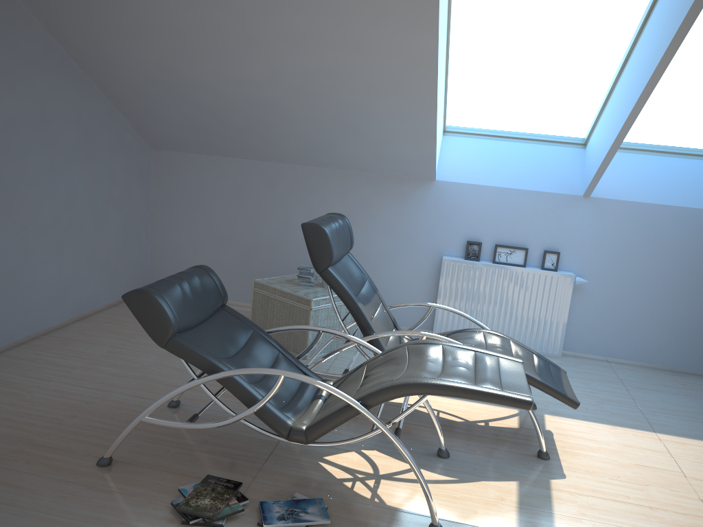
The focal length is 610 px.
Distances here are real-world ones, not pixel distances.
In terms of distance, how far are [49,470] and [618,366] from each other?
470 centimetres

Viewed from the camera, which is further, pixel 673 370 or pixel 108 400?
pixel 673 370

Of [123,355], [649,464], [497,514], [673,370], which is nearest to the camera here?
[497,514]

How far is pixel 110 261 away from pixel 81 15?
7.54 ft

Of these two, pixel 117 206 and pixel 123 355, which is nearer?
pixel 123 355

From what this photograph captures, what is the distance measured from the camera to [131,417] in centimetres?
368

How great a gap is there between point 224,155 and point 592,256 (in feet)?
11.9

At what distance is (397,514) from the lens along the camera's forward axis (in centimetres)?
297

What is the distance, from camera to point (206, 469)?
10.5 ft

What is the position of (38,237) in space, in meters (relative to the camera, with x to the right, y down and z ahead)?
(-2.42, -0.20, 4.71)

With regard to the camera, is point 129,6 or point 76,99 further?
point 76,99

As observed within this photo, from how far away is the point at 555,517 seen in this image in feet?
10.1

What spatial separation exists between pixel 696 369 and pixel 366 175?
11.5 ft

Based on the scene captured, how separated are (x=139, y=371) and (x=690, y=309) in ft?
15.5

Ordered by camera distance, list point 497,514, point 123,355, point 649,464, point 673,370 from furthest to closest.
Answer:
1. point 673,370
2. point 123,355
3. point 649,464
4. point 497,514

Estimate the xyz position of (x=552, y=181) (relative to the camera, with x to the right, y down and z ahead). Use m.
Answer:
(1.84, -0.75, 5.58)

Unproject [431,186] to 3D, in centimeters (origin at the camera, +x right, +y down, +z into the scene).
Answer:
(75, -73, 574)

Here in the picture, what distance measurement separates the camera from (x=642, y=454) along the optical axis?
3875 millimetres

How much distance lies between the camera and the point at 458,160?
5.77m

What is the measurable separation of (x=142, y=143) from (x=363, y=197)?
2.25 m

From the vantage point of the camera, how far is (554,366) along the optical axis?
4211 mm

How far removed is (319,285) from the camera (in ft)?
17.6

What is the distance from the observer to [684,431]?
4.30m
